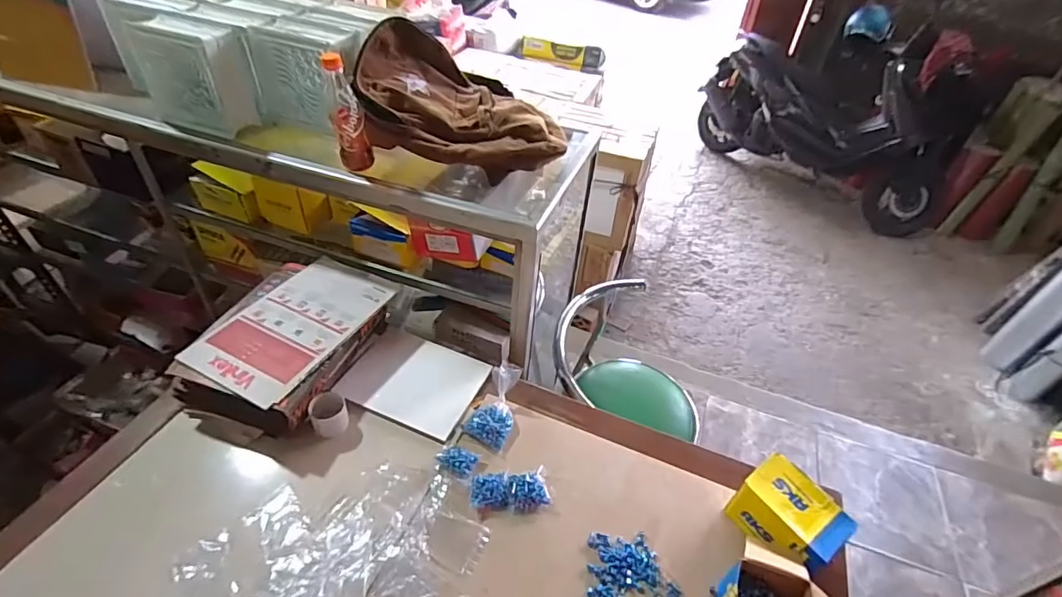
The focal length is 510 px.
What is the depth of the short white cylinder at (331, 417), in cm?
89.8
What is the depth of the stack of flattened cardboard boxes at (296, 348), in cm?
97.3
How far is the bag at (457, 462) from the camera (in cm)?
87.2
